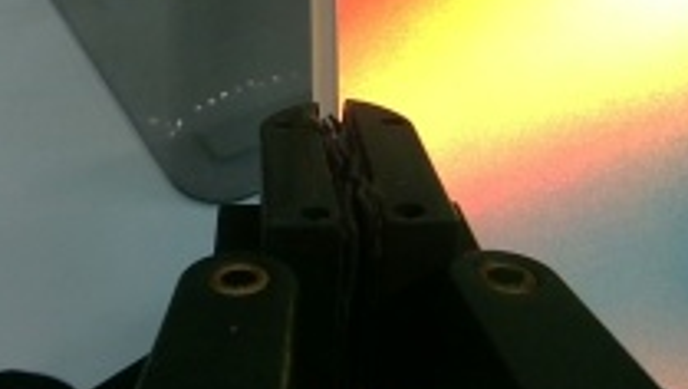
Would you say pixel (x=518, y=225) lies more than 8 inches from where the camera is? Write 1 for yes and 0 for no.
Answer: 0
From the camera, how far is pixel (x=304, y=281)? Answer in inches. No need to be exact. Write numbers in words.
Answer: Three inches.
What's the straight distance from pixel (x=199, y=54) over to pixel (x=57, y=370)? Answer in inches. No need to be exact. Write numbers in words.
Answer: Four inches.
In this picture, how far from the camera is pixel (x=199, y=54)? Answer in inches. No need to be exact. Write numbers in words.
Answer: Eight inches.
